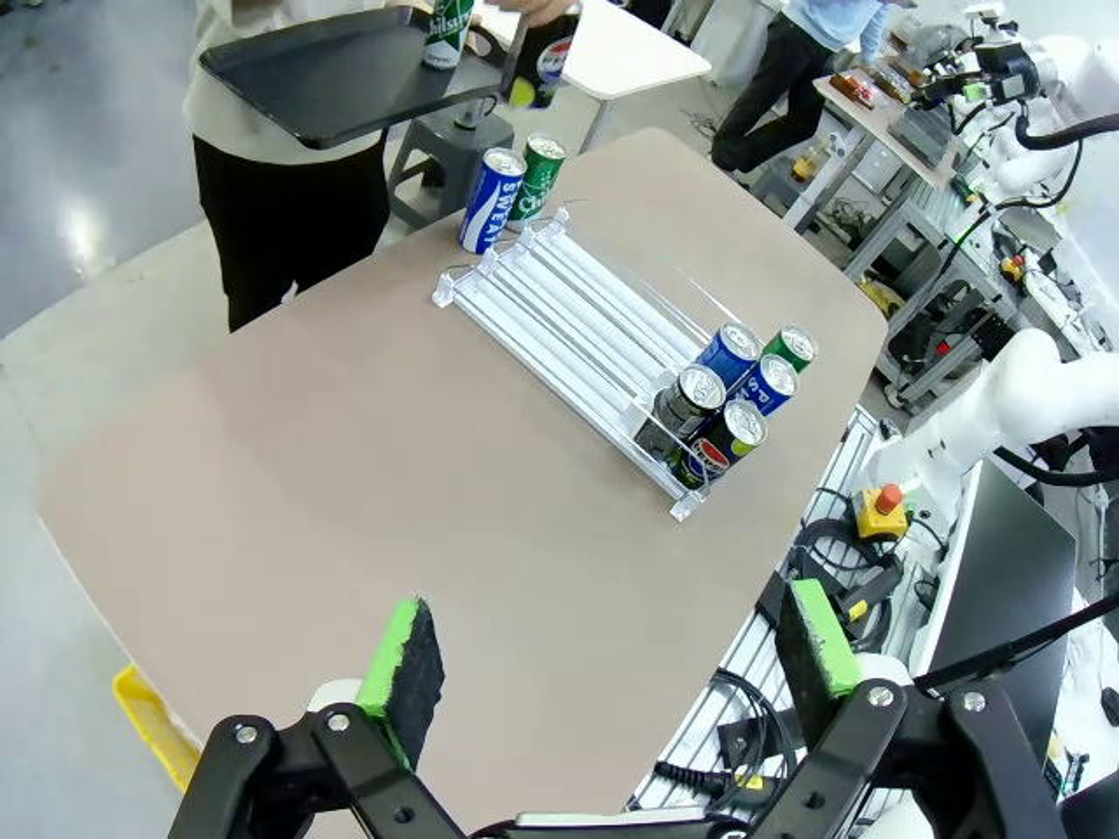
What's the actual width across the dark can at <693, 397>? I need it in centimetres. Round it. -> About 5cm.
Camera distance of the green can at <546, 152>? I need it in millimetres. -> About 731mm.
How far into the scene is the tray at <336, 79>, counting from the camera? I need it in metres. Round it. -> About 0.67m.
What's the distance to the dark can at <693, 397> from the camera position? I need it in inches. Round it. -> About 24in.
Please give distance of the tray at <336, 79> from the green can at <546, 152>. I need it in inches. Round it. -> About 11in.
